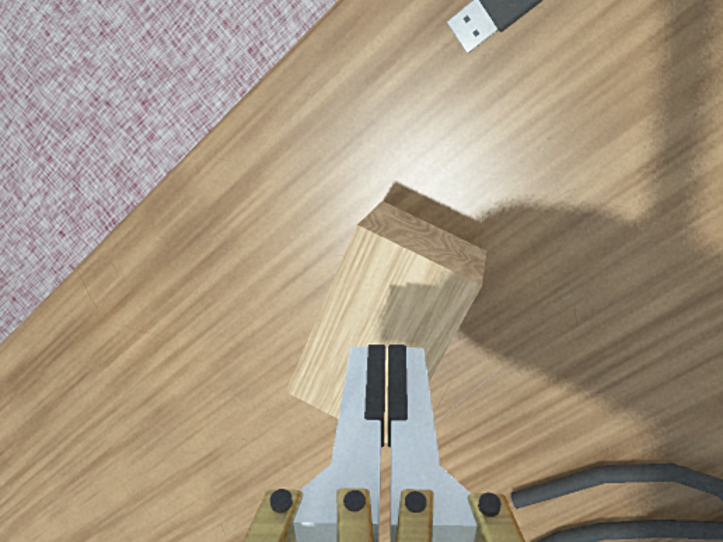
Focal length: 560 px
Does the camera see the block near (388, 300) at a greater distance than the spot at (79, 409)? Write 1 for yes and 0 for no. 0
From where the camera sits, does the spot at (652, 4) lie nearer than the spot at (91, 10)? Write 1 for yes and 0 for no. 1
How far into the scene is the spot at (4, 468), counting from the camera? Relative to the camera, the spot at (4, 468) sits at a depth of 12.4 inches.
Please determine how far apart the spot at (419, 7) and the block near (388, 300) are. The block near (388, 300) lies at a distance from the spot at (419, 7) of about 3.9 inches.
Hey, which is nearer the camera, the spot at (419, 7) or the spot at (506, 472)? In this photo, of the spot at (419, 7) and the spot at (506, 472), the one closer to the camera is the spot at (419, 7).
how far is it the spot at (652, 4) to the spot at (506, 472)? As the crow flies, the spot at (652, 4) to the spot at (506, 472) is 7.2 inches.
